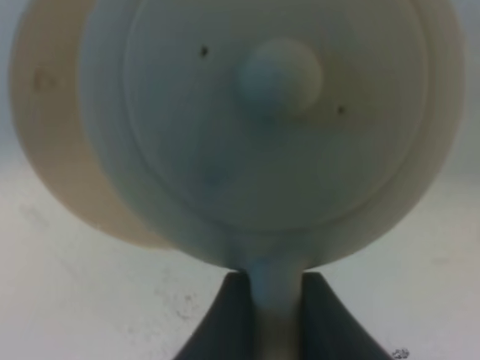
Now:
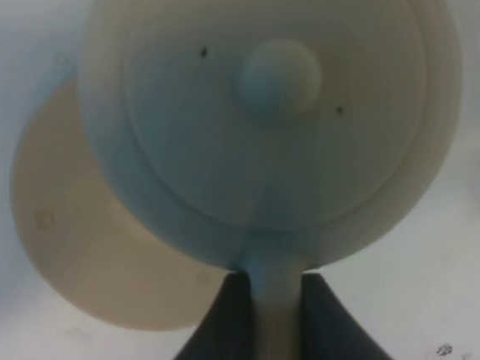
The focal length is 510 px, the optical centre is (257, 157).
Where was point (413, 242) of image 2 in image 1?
[415, 240]
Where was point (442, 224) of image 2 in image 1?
[451, 231]
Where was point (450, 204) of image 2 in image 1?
[468, 215]
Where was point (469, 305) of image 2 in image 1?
[442, 318]
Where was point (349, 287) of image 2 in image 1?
[335, 263]
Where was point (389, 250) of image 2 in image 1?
[389, 239]
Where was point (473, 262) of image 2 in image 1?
[464, 278]
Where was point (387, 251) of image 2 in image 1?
[387, 240]
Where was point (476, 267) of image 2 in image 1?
[465, 283]
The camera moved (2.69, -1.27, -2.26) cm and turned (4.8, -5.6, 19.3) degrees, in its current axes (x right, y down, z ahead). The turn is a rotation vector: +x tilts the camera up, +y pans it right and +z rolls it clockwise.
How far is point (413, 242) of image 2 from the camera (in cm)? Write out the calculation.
Match in image 1: (415, 240)
Lens distortion: small
Without the rotation = (415, 240) rotated by (-4.8, 5.6, -19.3) degrees = (500, 219)
Shift in x = 500 − 413 = 87 px
Pixels from centre = 500 − 257 = 243 px
Depth = (focal length × move right − pixels from centre × move ahead) ÷ shift = (510 × 2.69 − 243 × (-2.26)) ÷ 87 = (1371.9 − (-549.18)) ÷ 87 = 1921.08 ÷ 87 = 22.1 cm
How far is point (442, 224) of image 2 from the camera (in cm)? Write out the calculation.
Match in image 1: (451, 231)
Lens distortion: small
Without the rotation = (451, 231) rotated by (-4.8, 5.6, -19.3) degrees = (534, 198)
Shift in x = 534 − 442 = 92 px
Pixels from centre = 534 − 257 = 277 px
Depth = (focal length × move right − pixels from centre × move ahead) ÷ shift = (510 × 2.69 − 277 × (-2.26)) ÷ 92 = (1371.9 − (-626.02)) ÷ 92 = 1997.92 ÷ 92 = 21.7 cm
